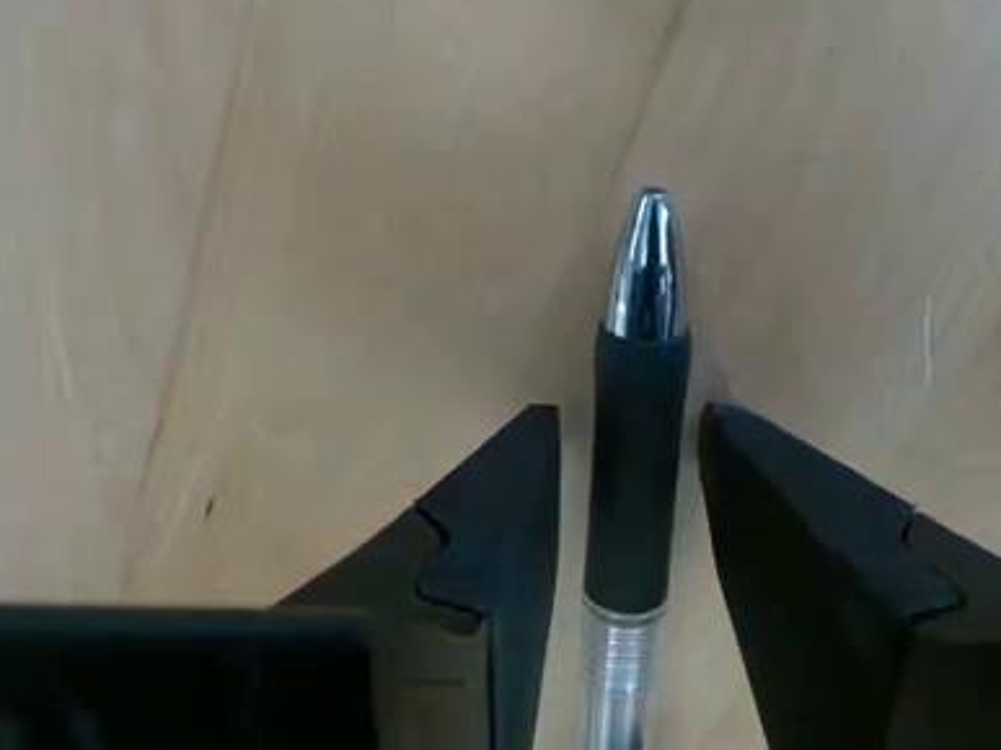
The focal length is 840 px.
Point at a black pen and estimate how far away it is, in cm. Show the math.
Position in the image: (645, 314)
Endpoints: (592, 468), (675, 471)
Size in pixels = √((675 - 592)² + (471 - 468)²) = 83 px
Actual size ≈ 1.0 cm
Distance = focal length × actual size / size in pixels = 840 × 1.0 / 83 = 10.1 cm
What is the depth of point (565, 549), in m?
0.116
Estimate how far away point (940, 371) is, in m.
0.107
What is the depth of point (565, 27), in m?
0.099
